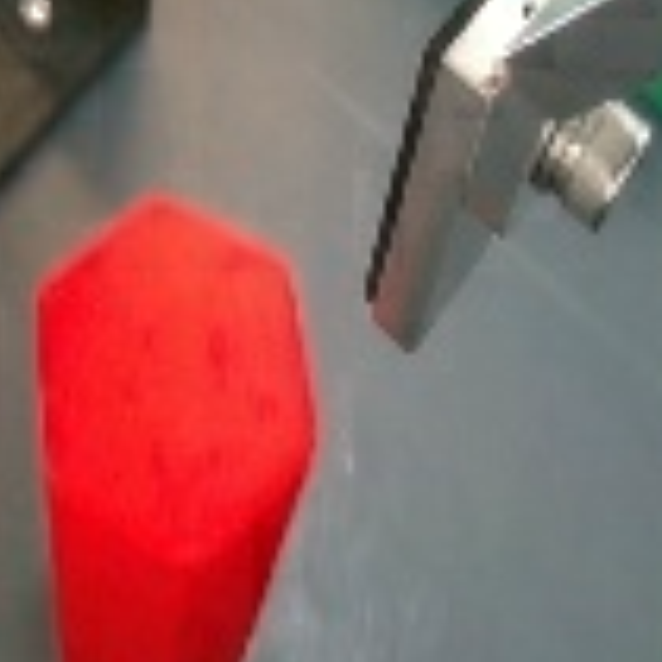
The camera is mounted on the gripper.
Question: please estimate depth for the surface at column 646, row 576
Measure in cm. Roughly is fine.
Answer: approximately 28 centimeters

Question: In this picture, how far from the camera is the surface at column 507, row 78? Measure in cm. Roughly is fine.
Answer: approximately 11 centimeters

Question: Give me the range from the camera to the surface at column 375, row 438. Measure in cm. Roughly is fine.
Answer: approximately 28 centimeters

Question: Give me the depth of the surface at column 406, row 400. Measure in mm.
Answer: approximately 286 millimeters

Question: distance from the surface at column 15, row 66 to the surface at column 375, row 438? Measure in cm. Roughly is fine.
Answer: approximately 14 centimeters

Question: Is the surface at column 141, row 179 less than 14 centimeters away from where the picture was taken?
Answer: nope

